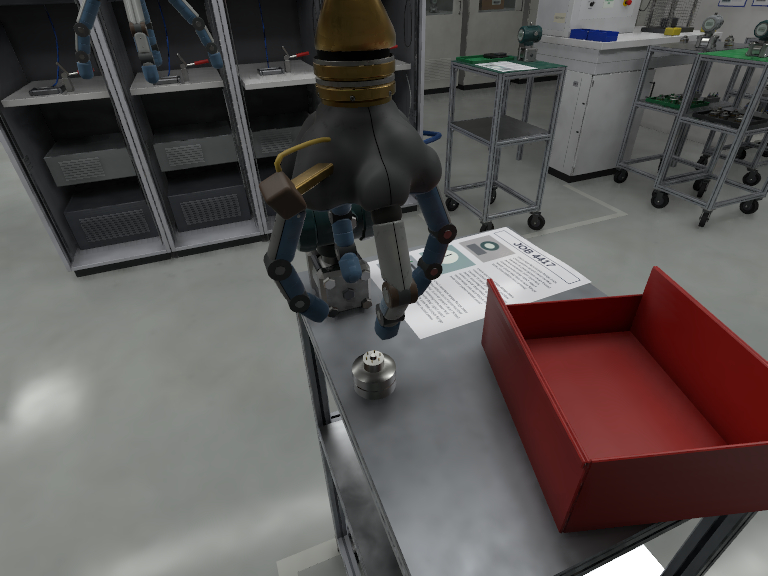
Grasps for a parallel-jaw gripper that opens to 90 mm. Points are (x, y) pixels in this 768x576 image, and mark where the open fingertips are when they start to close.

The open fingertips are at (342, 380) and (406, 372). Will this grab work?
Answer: Yes

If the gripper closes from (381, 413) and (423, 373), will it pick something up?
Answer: No

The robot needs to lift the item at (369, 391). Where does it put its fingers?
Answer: [[344, 379], [405, 374]]

